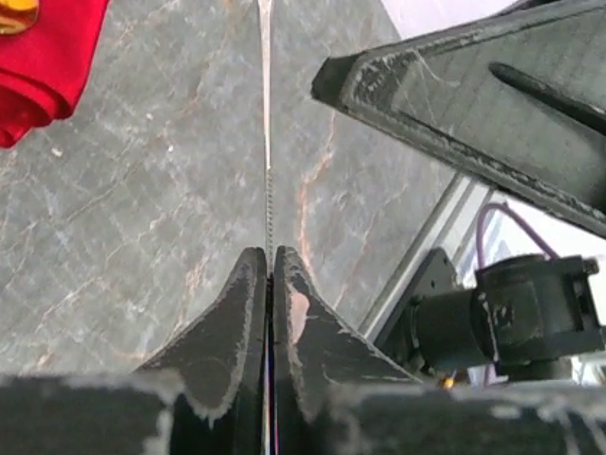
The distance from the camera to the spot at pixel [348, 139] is 553 millimeters.
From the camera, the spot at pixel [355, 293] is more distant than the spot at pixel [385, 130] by 348 millimeters.
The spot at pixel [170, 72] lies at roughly 410 millimeters from the camera.
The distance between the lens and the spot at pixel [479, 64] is 149 millimeters.
